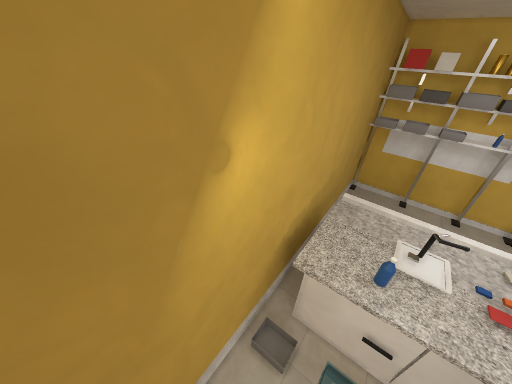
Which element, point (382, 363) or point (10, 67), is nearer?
point (10, 67)

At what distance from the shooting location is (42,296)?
21.91 inches

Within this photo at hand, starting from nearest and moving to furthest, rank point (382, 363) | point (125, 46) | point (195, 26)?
point (125, 46), point (195, 26), point (382, 363)

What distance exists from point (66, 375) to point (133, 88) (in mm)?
971

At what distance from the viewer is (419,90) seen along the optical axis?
11.520 ft

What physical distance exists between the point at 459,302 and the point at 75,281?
92.66 inches

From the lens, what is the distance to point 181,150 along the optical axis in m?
0.739

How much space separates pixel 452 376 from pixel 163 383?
6.151 ft

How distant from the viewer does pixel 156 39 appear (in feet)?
1.792

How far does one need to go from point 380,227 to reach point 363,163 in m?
2.711

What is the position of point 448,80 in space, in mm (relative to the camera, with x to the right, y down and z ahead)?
(3046, -1764, 3262)

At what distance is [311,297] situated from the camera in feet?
6.280

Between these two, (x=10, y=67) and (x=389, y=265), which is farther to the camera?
(x=389, y=265)

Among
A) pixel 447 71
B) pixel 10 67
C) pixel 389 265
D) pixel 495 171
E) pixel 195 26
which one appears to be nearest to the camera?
pixel 10 67

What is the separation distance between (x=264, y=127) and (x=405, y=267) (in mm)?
1743

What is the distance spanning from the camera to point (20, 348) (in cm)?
56.1

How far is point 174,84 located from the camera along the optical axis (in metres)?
0.630

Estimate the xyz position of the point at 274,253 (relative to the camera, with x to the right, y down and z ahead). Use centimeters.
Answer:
(18.8, 62.5, 209.6)

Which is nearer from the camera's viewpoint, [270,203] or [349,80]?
[270,203]

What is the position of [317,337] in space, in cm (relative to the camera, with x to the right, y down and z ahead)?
(63.0, 148.9, 211.0)

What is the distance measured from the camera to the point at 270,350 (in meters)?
1.989

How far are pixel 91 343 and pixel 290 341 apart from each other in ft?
6.027

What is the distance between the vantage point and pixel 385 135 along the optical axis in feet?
13.361
